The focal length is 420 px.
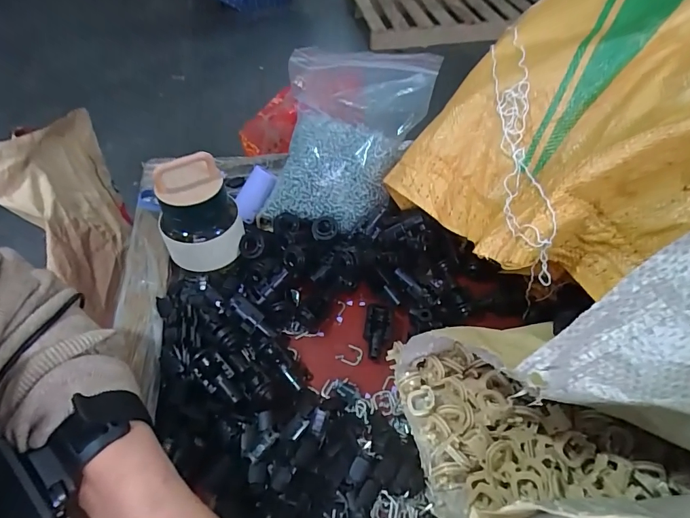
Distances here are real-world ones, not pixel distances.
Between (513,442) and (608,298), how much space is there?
15.4 cm

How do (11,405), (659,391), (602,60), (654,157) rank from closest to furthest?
1. (659,391)
2. (11,405)
3. (654,157)
4. (602,60)

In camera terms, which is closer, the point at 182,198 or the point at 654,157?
the point at 654,157

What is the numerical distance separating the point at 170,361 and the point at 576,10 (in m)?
0.475

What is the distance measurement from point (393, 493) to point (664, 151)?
0.309m

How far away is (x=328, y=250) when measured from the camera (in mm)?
423

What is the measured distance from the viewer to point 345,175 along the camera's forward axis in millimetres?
429

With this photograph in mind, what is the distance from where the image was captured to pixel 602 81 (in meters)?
0.357

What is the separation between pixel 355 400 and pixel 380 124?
0.922 ft

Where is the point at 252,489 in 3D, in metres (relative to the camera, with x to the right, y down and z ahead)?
(-0.068, 0.169, 0.308)

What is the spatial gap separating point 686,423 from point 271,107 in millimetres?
728

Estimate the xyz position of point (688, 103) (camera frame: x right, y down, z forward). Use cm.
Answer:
(26.0, -11.8, 31.8)

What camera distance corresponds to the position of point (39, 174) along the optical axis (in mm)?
734

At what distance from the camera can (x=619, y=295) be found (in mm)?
209

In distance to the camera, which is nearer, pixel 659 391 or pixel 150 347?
pixel 659 391

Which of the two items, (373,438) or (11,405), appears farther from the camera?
(373,438)

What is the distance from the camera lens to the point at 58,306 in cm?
28.5

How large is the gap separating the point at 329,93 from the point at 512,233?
24.8 centimetres

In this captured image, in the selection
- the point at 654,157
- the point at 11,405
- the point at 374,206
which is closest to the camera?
the point at 11,405

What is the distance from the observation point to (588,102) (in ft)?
1.198

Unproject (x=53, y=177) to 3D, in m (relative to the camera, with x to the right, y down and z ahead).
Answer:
(-0.551, -0.155, 0.793)

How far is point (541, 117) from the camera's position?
1.226 feet

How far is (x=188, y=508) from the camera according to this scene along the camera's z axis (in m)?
0.220
